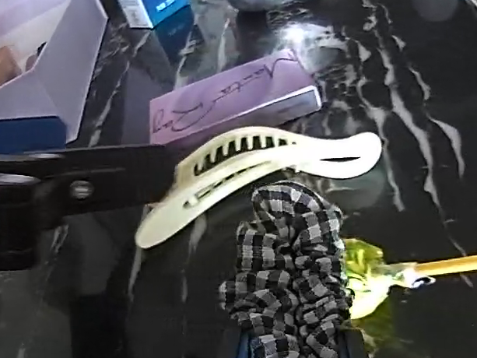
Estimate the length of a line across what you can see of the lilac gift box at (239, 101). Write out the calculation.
Actual size ~ 9.1 cm
Endpoints: (150, 133), (312, 76)
Apparent size = sqrt((312 - 150)**2 + (133 - 76)**2) = 172 px
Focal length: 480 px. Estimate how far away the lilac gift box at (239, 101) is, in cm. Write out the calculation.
Depth = focal length * actual size / apparent size = 480 * 9.1 / 172 = 25.4 cm
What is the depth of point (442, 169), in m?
0.199
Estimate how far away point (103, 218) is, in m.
0.235
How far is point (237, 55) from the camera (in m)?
0.312
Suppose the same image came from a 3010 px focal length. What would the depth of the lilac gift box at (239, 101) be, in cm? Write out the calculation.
Depth = focal length * actual size / apparent size = 3010 * 9.1 / 172 = 159.2 cm
